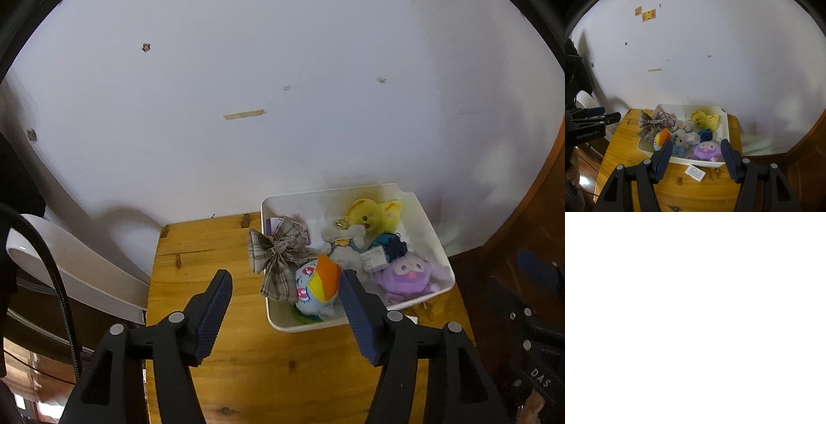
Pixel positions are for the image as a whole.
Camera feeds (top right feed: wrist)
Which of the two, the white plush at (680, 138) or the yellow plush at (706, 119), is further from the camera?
yellow plush
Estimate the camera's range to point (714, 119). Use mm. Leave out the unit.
384
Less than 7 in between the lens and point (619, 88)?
no
